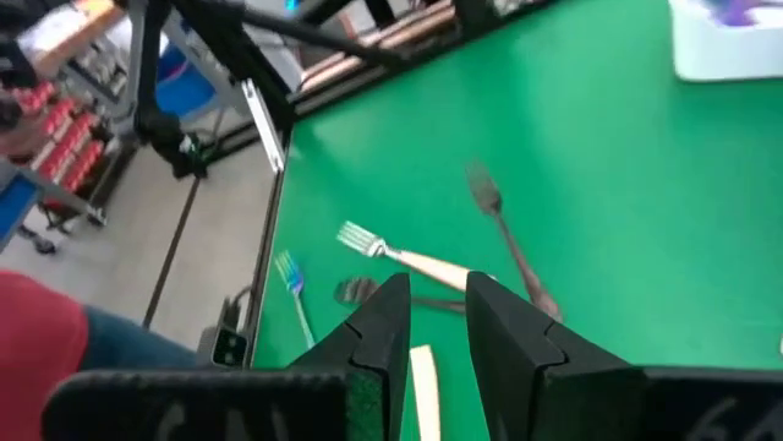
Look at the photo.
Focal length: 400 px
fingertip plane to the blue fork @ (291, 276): 33.7 centimeters
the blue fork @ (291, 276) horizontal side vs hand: Left
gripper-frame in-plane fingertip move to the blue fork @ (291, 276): Left by 13.9 centimeters / down by 17.7 centimeters
